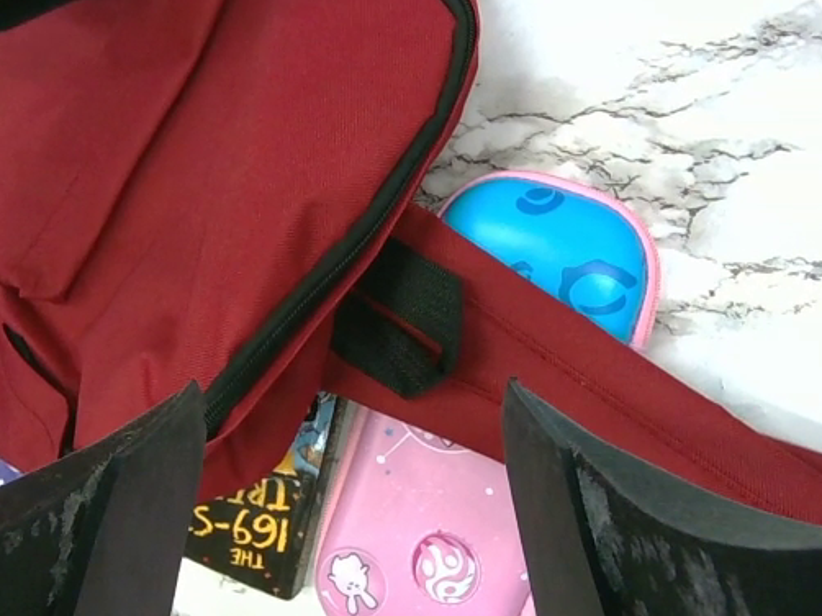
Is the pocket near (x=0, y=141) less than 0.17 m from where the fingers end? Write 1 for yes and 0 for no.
0
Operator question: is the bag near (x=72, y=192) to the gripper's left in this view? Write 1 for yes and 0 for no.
1
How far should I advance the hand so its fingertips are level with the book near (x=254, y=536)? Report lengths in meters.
0.045
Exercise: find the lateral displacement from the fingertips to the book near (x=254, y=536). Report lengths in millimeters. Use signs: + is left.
56
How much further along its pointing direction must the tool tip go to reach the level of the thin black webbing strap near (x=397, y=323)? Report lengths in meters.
0.083
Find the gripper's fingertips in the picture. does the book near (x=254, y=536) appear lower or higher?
lower
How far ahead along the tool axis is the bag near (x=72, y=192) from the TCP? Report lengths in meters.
0.187
